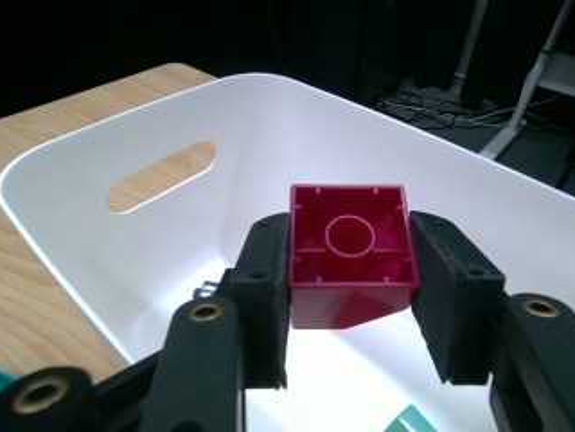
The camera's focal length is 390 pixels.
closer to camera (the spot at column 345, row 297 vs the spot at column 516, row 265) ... spot at column 345, row 297
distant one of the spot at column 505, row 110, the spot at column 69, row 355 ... spot at column 505, row 110
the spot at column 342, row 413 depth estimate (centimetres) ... 24.7
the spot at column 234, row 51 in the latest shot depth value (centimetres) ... 145.7
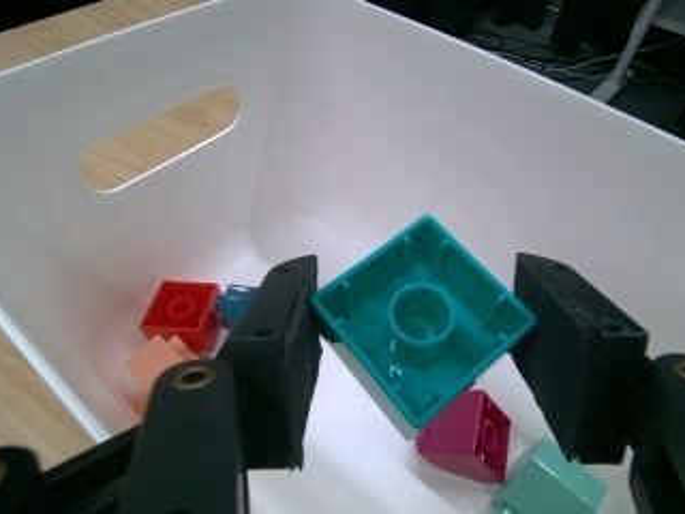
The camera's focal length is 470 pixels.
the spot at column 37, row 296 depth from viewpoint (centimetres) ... 19.1
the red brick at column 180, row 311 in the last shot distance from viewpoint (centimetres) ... 24.6
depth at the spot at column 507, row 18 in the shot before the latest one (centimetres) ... 171.6
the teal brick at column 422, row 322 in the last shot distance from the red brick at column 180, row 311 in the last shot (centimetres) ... 17.8
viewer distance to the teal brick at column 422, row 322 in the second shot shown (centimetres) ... 9.9
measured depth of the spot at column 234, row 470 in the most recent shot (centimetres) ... 5.2
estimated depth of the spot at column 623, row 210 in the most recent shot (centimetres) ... 17.9
